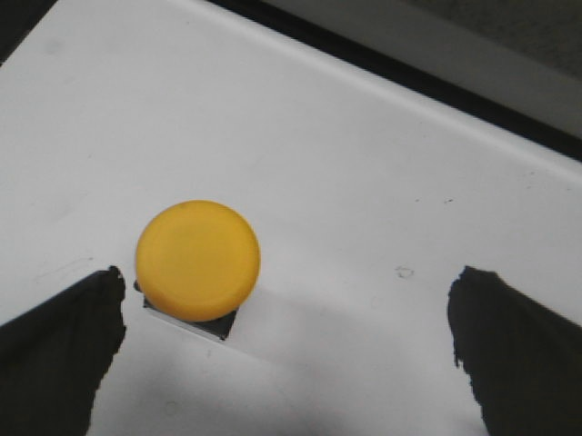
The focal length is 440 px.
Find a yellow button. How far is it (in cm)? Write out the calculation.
Location: (196, 254)
Edge pixels: (135, 261), (259, 261)
Apparent size = 259 - 135 = 124 px
Real size ≈ 3.7 cm
Distance from the camera = focal length * real size / apparent size = 440 * 3.7 / 124 = 13.1 cm
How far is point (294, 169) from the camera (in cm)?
24.1
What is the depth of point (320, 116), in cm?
25.8
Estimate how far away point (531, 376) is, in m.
0.08
